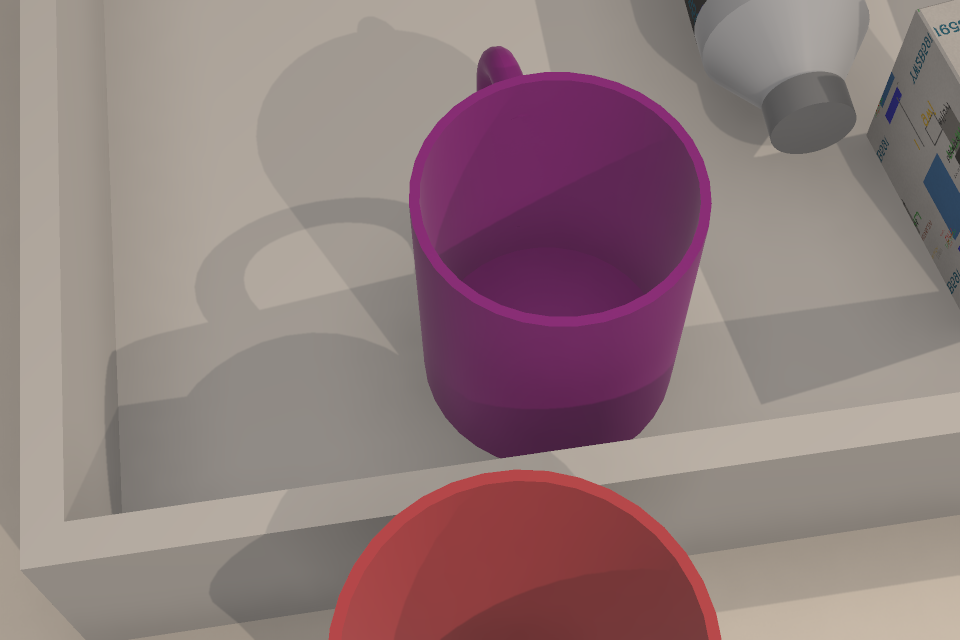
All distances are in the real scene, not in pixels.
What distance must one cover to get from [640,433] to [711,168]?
110 mm

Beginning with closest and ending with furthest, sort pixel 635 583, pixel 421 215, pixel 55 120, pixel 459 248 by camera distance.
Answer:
pixel 635 583, pixel 421 215, pixel 55 120, pixel 459 248

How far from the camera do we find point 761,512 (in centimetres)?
43.0

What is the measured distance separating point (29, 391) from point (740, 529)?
216 mm

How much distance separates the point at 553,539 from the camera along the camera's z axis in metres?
0.374

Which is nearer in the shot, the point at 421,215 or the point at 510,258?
the point at 421,215

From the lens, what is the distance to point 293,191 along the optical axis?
0.520 meters

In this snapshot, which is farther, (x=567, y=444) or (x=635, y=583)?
(x=567, y=444)

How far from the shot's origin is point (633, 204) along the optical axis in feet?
1.505

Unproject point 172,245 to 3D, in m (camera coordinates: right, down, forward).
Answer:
(-0.110, -0.027, 0.509)

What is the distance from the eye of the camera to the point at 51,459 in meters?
0.393

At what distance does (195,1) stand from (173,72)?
0.035 meters

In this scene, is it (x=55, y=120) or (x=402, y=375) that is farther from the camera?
(x=402, y=375)

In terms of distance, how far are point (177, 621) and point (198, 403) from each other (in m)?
0.077

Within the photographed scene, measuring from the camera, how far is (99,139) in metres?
0.513

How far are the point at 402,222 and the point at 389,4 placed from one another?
3.97 inches

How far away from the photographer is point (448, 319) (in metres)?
0.407

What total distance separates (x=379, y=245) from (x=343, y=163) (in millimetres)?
38

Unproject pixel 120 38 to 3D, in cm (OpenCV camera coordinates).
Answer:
(-13.9, -10.9, 55.3)

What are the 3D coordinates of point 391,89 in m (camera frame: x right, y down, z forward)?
(-0.034, -0.087, 0.541)

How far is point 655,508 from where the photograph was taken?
41.2 cm

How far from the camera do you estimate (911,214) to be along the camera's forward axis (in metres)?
0.509

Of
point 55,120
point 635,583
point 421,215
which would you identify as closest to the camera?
point 635,583
